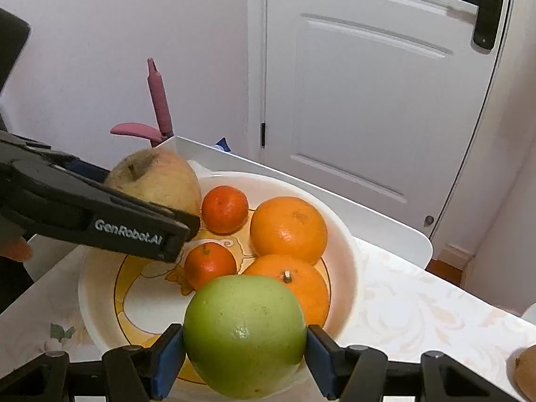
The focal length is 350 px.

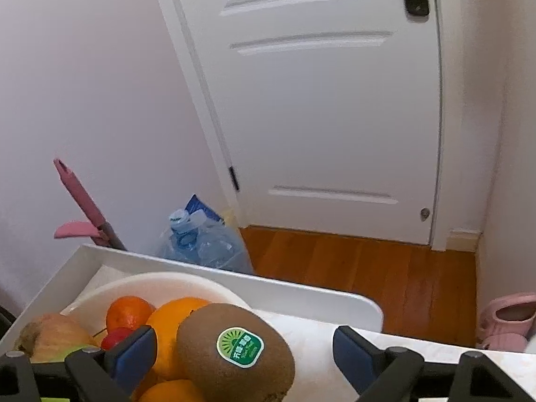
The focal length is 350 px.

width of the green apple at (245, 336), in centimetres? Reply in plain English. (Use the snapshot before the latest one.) It's about 4.5 centimeters across.
